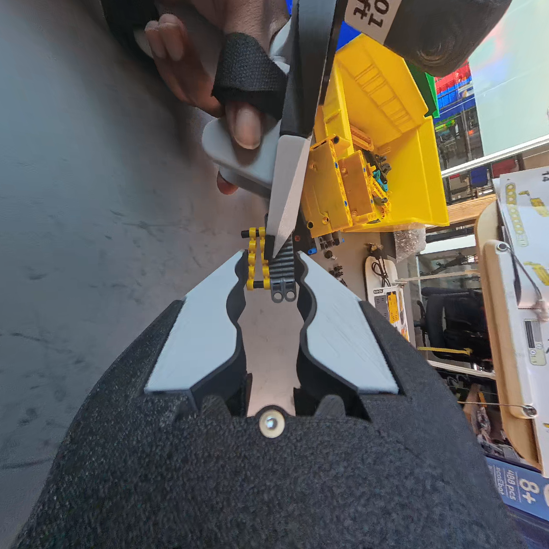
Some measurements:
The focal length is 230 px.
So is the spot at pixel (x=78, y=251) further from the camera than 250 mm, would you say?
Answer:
Nope.
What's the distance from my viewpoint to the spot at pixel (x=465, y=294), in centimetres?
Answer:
About 201.1 cm.
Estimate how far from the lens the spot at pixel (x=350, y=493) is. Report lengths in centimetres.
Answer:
About 4.2 cm.
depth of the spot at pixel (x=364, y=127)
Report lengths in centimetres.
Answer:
About 41.4 cm.
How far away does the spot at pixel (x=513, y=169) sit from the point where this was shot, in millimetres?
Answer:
About 3411 mm.
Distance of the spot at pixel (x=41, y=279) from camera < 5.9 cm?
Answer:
Nope.
